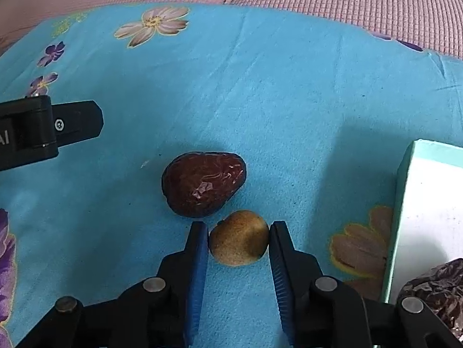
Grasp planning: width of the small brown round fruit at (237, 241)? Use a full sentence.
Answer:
The width of the small brown round fruit at (237, 241) is 26 mm.
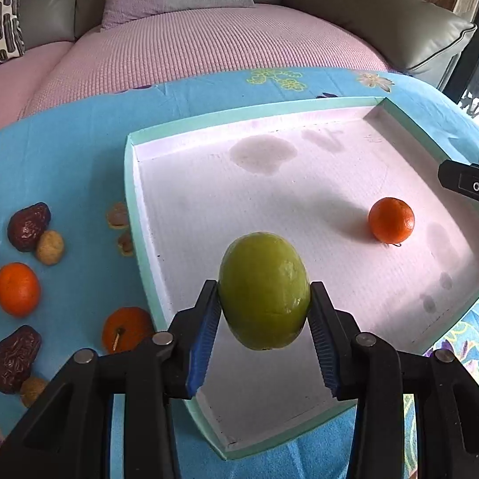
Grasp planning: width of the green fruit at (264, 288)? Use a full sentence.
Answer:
The width of the green fruit at (264, 288) is 35 mm.
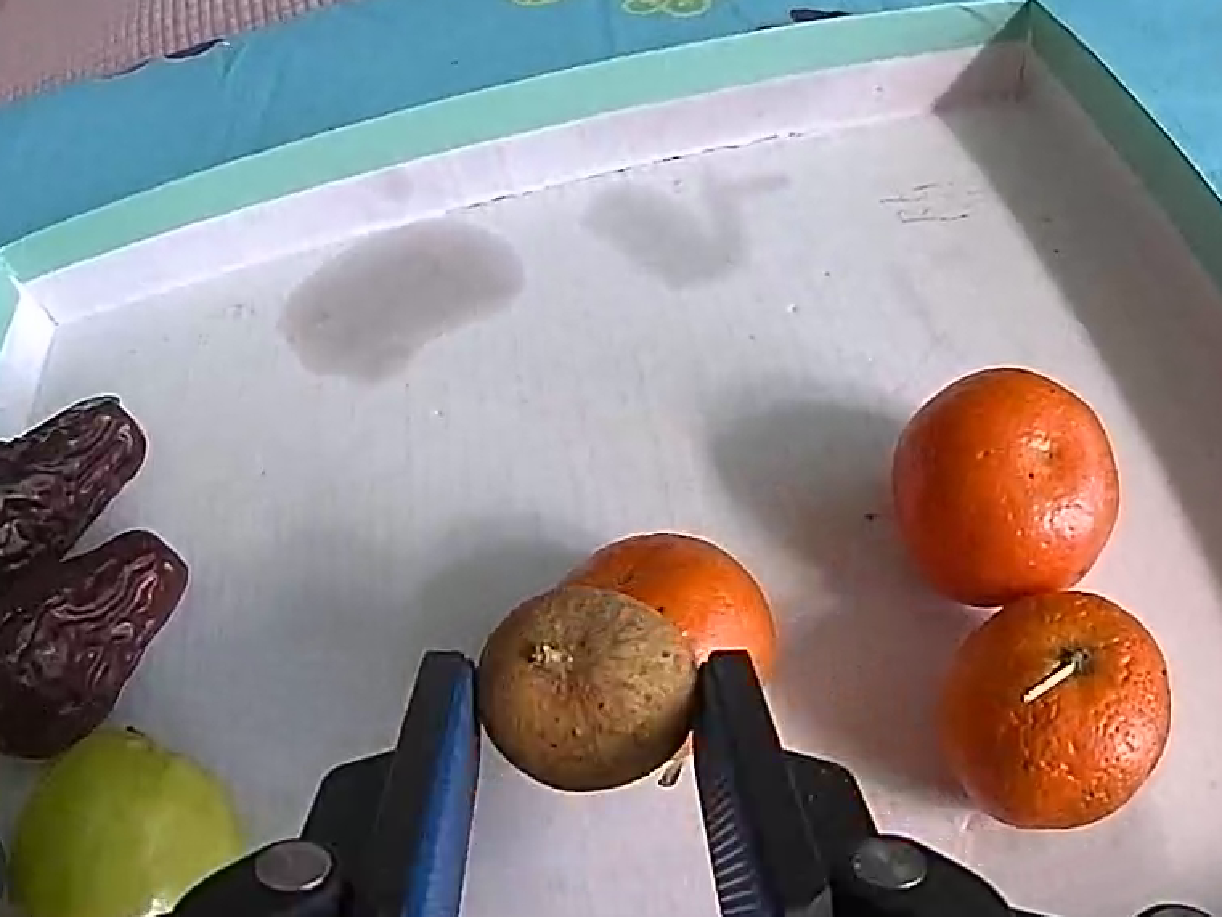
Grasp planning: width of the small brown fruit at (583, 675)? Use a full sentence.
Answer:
The width of the small brown fruit at (583, 675) is 25 mm.
